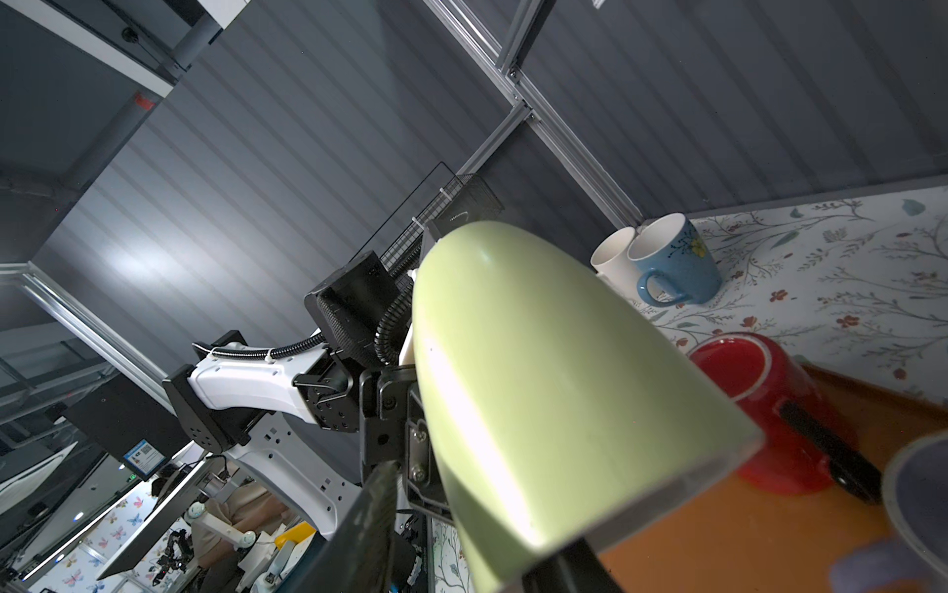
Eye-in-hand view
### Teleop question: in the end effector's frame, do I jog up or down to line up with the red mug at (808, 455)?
Move down.

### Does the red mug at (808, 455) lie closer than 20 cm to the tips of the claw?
no

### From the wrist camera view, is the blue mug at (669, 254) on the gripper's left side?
no

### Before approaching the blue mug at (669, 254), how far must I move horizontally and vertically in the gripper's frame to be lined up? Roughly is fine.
Shift 27 cm right and 6 cm down.

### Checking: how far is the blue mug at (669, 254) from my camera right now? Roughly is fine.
Roughly 42 cm from the viewpoint.

